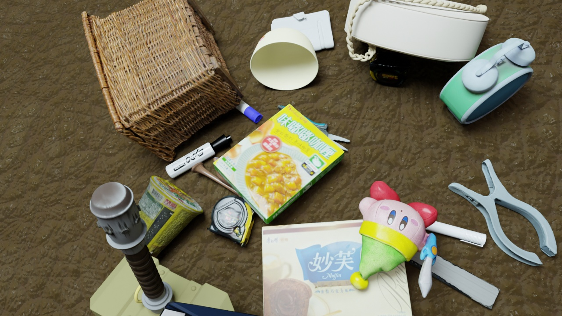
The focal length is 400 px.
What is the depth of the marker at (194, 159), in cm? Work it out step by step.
Opposite edges: (167, 173), (231, 137)
True size across the line of sight ≈ 13.0 cm
Apparent size = √((231 - 167)² + (173 - 137)²) = 73 px
Depth = focal length · true size / apparent size = 400 · 13.0 / 73 = 71.2 cm
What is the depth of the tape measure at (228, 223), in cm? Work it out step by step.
Opposite edges: (213, 208), (252, 226)
True size across the line of sight ≈ 7.1 cm
Apparent size = √((252 - 213)² + (226 - 208)²) = 43 px
Depth = focal length · true size / apparent size = 400 · 7.1 / 43 = 66.0 cm
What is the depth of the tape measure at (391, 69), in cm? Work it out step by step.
Opposite edges: (369, 63), (407, 73)
True size across the line of sight ≈ 6.8 cm
Apparent size = √((407 - 369)² + (73 - 63)²) = 39 px
Depth = focal length · true size / apparent size = 400 · 6.8 / 39 = 69.7 cm
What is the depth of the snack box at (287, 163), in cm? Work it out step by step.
Opposite edges: (240, 196), (319, 128)
True size across the line of sight ≈ 16.7 cm
Apparent size = √((319 - 240)² + (196 - 128)²) = 104 px
Depth = focal length · true size / apparent size = 400 · 16.7 / 104 = 64.2 cm
